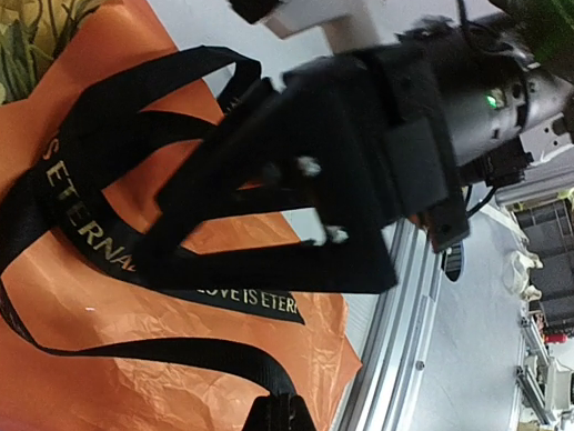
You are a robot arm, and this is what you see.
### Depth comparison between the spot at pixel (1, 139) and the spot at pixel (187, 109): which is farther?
That's the spot at pixel (187, 109).

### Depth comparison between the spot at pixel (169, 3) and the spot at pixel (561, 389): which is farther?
That's the spot at pixel (561, 389).

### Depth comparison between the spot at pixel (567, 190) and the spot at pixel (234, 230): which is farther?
That's the spot at pixel (567, 190).

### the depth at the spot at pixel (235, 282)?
Maybe 117mm.

